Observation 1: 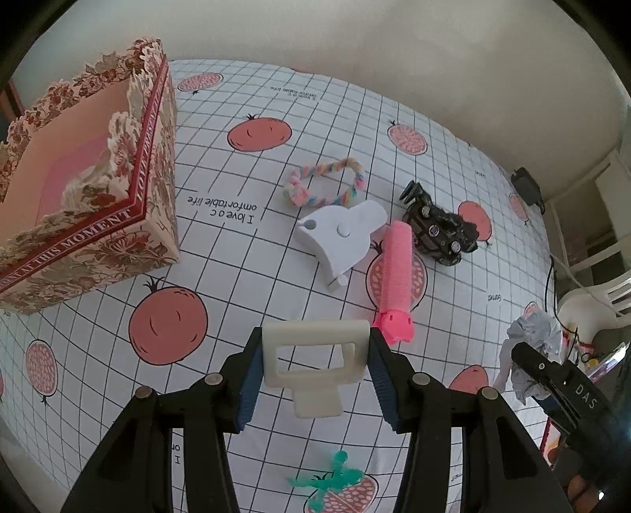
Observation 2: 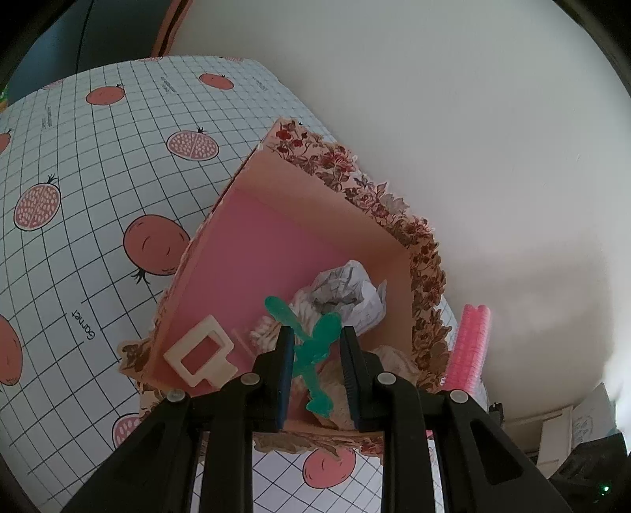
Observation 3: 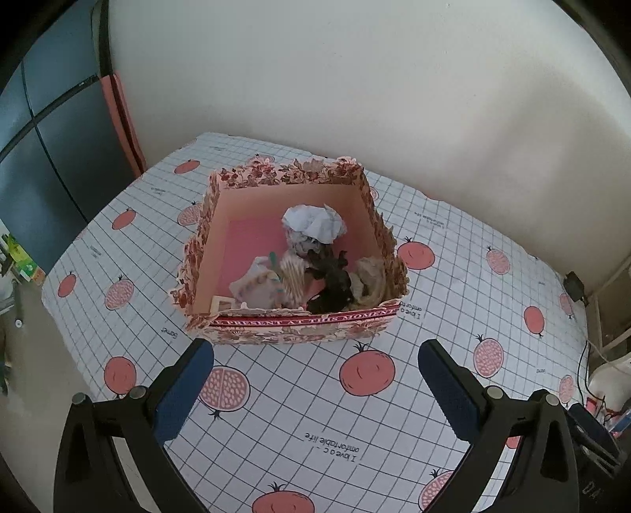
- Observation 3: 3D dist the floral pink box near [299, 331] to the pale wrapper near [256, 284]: 8.3 centimeters
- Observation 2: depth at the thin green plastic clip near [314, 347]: 12.4 centimeters
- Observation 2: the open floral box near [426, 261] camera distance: 26.4 centimeters
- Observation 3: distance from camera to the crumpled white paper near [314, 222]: 32.0 centimeters
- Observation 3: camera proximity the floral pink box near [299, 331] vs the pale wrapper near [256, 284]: the floral pink box
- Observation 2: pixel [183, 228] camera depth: 21.5 centimeters
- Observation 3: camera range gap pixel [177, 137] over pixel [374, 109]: 40.2 centimeters
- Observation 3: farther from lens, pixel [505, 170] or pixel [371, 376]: pixel [505, 170]
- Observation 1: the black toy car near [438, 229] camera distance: 20.8 centimeters
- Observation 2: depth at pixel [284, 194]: 26.0 centimeters
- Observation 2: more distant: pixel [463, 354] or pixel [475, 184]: pixel [475, 184]
